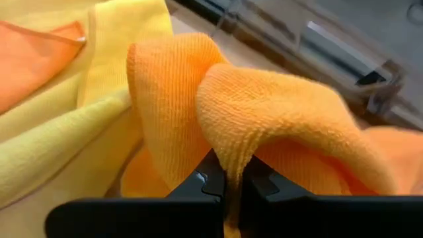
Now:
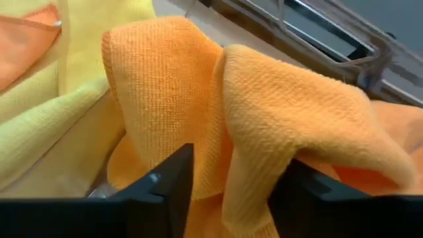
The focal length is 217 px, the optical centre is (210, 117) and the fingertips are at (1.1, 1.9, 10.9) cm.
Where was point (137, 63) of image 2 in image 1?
[159, 74]
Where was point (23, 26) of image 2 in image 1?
[49, 39]
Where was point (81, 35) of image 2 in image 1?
[104, 49]
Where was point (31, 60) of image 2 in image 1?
[52, 72]
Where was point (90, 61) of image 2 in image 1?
[109, 74]
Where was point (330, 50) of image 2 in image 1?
[341, 76]
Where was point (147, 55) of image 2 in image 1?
[169, 66]
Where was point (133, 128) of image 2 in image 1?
[151, 138]
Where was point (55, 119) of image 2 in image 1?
[82, 127]
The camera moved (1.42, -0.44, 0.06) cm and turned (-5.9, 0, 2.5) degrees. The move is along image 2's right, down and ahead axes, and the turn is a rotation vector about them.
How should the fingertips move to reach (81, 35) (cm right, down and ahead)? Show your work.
In image 1: (104, 49)
Lens distortion: small
Without the rotation = (104, 49) rotated by (5.9, 0, -2.5) degrees = (97, 29)
Disparity in x = 97 - 81 = 16 px
Pixels from centre = 97 - 210 = -113 px
Depth = (focal length * move right - pixels from centre * move ahead) / disparity = (217 * 1.42 - (-113) * 0.06) / 16 = (308.14 - (-6.78)) / 16 = 314.92 / 16 = 19.7 cm
Right of the camera ≈ -11.9 cm
Down from the camera ≈ -7.6 cm
Offset = (right, down, depth) - fingertips = (-11.9, -7.6, 19.7) - (1.1, 1.9, 10.9) = (-13.0, -9.5, 8.8) cm
Between the fingers? no
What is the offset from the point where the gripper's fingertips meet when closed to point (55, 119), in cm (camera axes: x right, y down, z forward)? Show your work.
In image 1: (82, 127)
Lens distortion: small
Without the rotation = (82, 127) rotated by (5.9, 0, -2.5) degrees = (82, 110)
Disparity in x = 82 - 55 = 27 px
Pixels from centre = 82 - 210 = -128 px
Depth = (focal length * move right - pixels from centre * move ahead) / disparity = (217 * 1.42 - (-128) * 0.06) / 27 = (308.14 - (-7.68)) / 27 = 315.82 / 27 = 11.7 cm
Right of the camera = (x - centre x) * depth / focal length = (55 - 210) * 11.7 / 217 = -8.4 cm
Down from the camera = (y - centre y) * depth / focal length = (119 - 117) * 11.7 / 217 = 0.1 cm
Offset = (right, down, depth) - fingertips = (-8.4, 0.1, 11.7) - (1.1, 1.9, 10.9) = (-9.5, -1.8, 0.8) cm
Between the fingers? no
